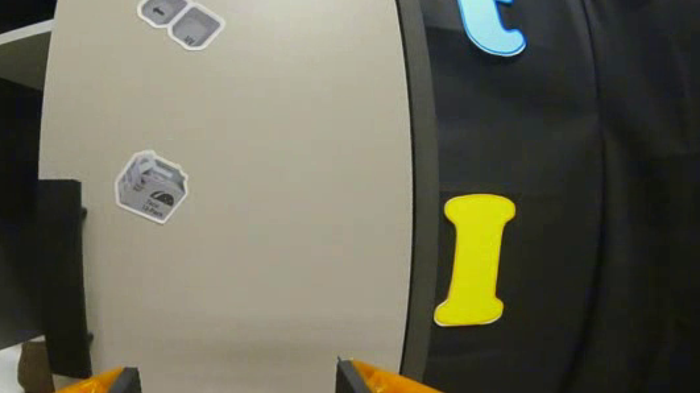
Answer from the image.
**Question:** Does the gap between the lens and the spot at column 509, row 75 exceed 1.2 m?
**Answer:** No.

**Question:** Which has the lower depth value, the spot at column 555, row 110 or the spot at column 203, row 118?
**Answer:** spot at column 203, row 118

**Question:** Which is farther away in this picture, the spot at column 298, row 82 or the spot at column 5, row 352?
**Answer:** spot at column 5, row 352

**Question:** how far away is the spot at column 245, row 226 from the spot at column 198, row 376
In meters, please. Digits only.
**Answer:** 0.108

